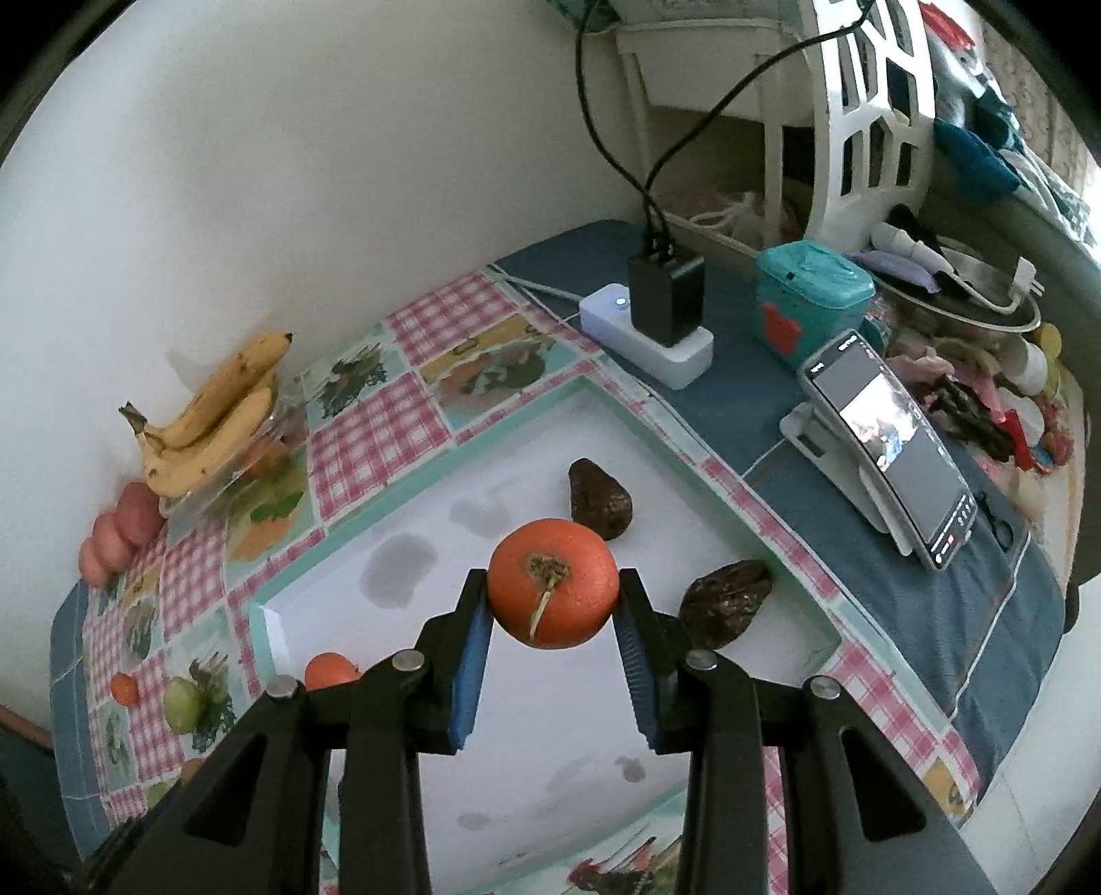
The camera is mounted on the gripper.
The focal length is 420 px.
the teal box observed depth - 0.23m
the orange near <552, 585> physical width - 0.03m
closer to viewer the orange near <552, 585> vs the white power strip - the orange
